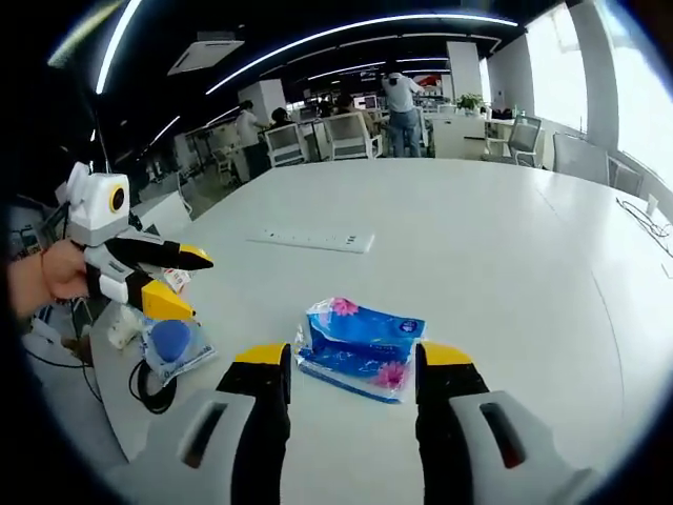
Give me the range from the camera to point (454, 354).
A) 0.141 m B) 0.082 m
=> B
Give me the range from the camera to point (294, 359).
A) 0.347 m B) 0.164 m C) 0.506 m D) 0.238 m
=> D
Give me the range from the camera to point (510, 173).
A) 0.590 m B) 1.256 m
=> A
